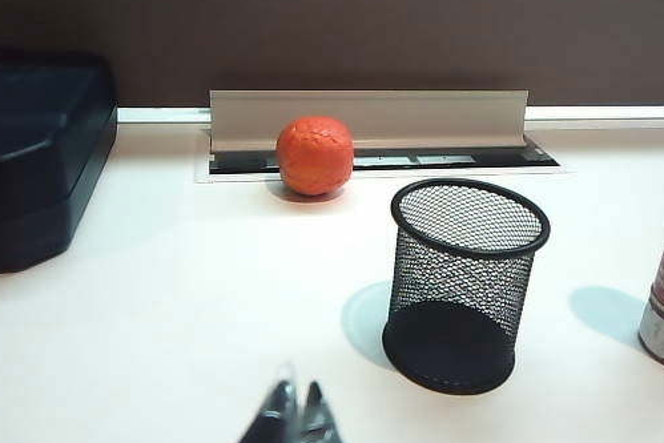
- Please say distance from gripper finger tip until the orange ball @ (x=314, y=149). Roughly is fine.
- 43cm
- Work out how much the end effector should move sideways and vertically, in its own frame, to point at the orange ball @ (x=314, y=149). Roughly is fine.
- left: 3cm; down: 16cm
